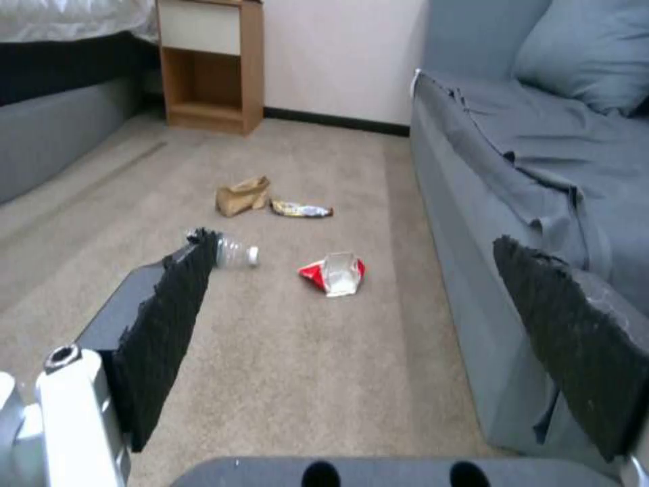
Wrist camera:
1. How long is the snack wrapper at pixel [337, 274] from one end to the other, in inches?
It comes to about 5.6 in.
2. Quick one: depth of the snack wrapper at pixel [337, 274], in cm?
The depth is 77.2 cm.
